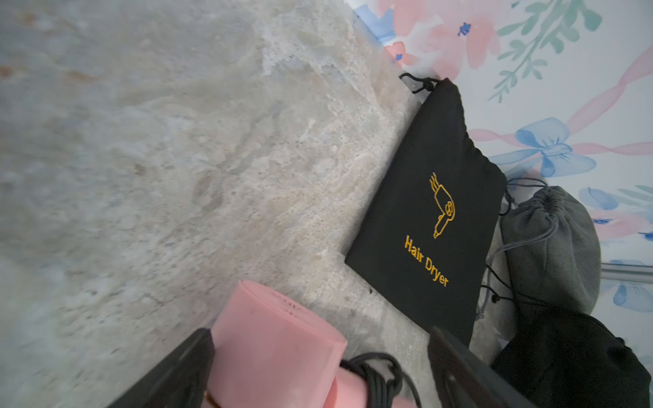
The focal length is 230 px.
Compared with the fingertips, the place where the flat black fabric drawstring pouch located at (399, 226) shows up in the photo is higher.
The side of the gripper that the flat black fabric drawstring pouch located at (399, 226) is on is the right.
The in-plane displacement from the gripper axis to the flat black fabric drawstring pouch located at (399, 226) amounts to 0.078 meters to the right and 0.032 meters down.
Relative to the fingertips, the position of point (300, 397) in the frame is lower.
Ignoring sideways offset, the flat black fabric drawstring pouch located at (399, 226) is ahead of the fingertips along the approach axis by 0.136 meters.
